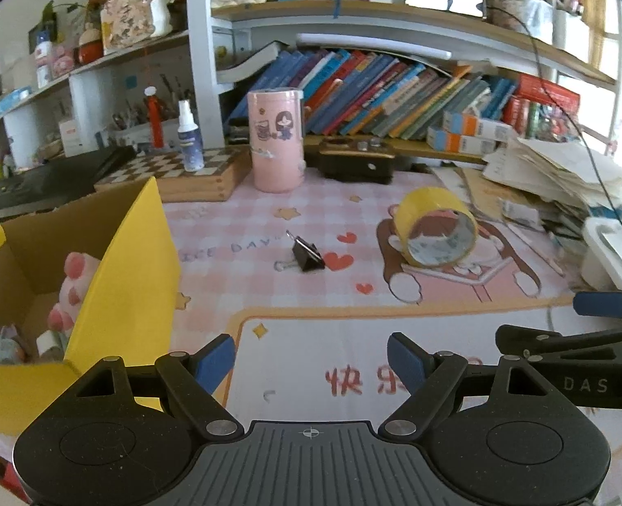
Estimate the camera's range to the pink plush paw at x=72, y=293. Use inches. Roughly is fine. Its depth is about 8 inches.
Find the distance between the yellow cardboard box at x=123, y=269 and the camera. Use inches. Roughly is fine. That's 7 inches.
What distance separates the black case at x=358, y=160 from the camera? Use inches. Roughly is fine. Estimated at 19 inches.
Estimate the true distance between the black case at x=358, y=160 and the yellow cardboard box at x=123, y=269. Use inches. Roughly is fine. The distance is about 16 inches.
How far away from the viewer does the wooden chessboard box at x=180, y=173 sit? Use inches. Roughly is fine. 18 inches, roughly.
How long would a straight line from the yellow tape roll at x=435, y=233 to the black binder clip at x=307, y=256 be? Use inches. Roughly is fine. It comes to 7 inches.
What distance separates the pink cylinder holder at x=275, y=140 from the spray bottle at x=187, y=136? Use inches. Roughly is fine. Roughly 5 inches in a straight line.
